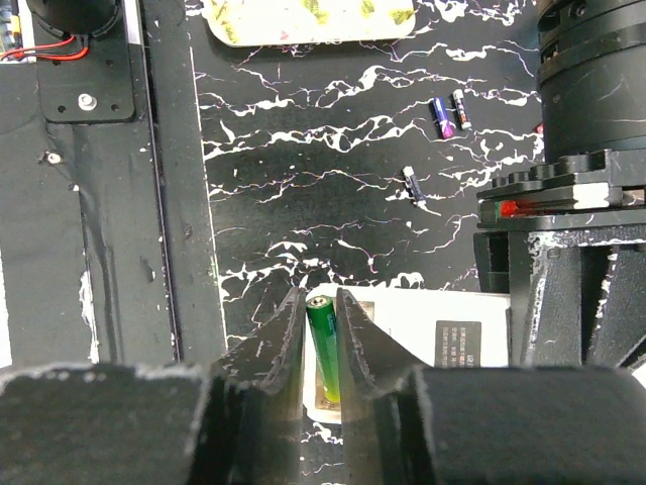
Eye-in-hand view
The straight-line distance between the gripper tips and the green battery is 18 millimetres.
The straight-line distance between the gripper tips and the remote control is 39 millimetres.
